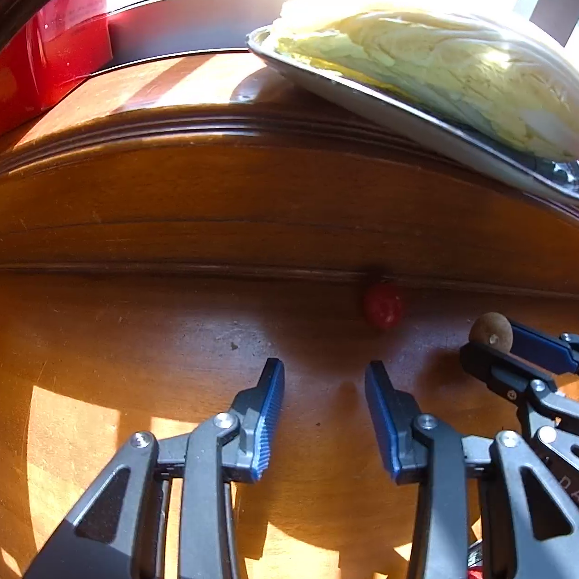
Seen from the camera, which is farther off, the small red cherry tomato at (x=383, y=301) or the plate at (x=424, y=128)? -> The small red cherry tomato is more distant.
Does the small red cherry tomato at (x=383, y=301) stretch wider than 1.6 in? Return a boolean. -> False
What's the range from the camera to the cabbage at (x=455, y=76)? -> I'd say 0.066 m.
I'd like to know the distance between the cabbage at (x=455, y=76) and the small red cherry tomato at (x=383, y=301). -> approx 0.112 m
